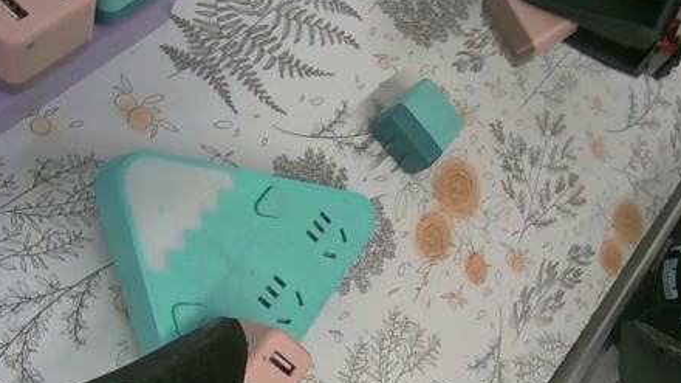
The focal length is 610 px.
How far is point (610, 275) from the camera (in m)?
0.487
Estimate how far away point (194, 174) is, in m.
0.265
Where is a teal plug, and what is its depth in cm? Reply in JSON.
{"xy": [418, 129], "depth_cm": 36.4}
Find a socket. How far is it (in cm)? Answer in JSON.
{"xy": [211, 239], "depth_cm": 26.8}
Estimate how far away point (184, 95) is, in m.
0.314
